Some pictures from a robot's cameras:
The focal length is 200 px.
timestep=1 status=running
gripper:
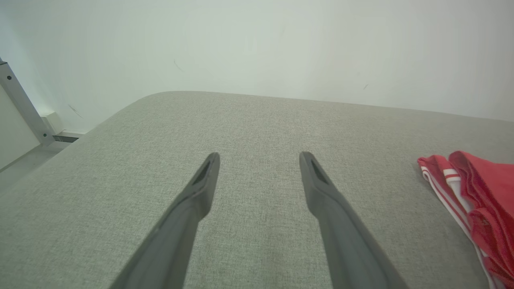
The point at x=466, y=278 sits 15.6 cm from the camera.
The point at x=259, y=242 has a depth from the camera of 17.7 cm.
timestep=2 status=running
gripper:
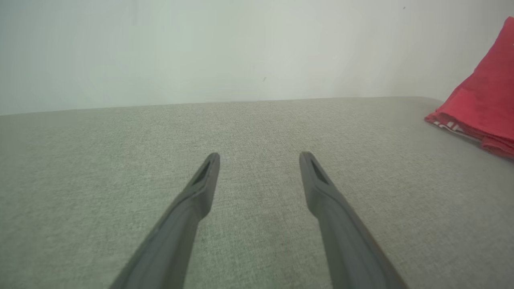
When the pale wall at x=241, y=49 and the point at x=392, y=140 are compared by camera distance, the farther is the pale wall at x=241, y=49.
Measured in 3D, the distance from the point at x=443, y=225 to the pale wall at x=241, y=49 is 46.8 cm.
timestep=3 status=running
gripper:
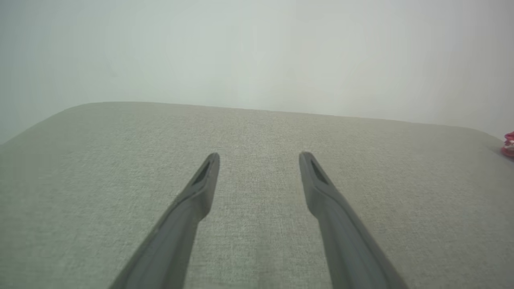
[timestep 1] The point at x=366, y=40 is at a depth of 52.0 cm.
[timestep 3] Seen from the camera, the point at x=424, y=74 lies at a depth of 57.0 cm.
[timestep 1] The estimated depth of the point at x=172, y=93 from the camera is 47.8 cm.
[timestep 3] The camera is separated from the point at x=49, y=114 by 55.4 cm.
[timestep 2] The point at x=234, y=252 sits 11.5 cm from the camera.
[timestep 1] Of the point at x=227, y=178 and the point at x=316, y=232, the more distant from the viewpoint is the point at x=227, y=178.
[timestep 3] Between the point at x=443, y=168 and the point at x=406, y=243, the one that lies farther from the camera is the point at x=443, y=168.
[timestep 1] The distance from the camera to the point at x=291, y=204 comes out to 20.5 cm.
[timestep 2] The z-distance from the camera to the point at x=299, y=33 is 47.6 cm.
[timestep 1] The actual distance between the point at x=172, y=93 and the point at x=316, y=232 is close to 45.5 cm.
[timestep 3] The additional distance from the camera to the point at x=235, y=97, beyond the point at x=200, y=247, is 41.1 cm.
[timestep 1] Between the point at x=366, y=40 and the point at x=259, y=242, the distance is 59.4 cm.
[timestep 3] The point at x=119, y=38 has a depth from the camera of 46.5 cm.
